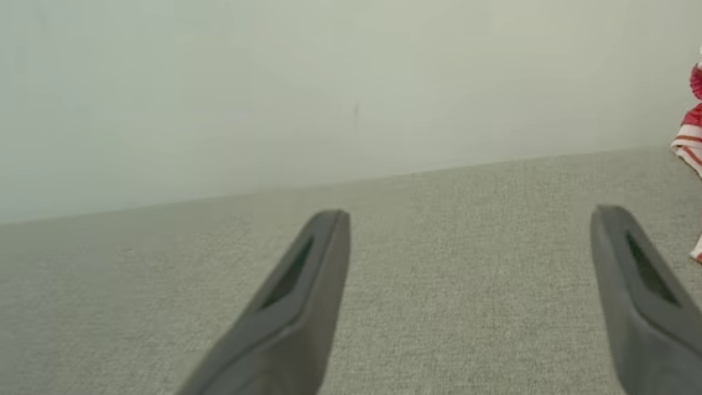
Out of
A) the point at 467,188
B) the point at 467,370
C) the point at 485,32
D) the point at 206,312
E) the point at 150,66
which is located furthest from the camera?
the point at 150,66

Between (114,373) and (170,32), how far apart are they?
36.0 cm

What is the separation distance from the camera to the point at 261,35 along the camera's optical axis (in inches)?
22.43

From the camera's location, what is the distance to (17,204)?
734mm

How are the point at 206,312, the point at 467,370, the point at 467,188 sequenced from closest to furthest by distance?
the point at 467,370 → the point at 206,312 → the point at 467,188

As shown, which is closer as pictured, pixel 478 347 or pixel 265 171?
pixel 478 347

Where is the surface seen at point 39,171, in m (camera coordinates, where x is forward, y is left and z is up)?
(0.705, 0.312, 0.028)

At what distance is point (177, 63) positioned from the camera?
604 millimetres

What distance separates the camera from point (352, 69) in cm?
56.7

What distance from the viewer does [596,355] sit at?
9.54 inches

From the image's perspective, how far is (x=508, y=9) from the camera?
19.85 inches

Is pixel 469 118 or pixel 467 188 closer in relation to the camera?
pixel 467 188

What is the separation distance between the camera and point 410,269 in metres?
0.328

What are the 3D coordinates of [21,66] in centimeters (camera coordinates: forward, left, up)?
(64.5, 30.5, 12.5)

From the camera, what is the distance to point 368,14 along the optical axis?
537 mm

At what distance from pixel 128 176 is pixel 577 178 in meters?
0.477

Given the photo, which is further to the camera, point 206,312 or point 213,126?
point 213,126

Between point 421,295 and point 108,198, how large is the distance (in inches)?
19.15

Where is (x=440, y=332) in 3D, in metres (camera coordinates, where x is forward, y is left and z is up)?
(0.280, -0.040, -0.061)

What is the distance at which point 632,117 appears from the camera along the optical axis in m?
0.523

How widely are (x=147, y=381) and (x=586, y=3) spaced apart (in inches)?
16.41

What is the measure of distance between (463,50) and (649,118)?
0.182m

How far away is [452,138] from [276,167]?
0.178m
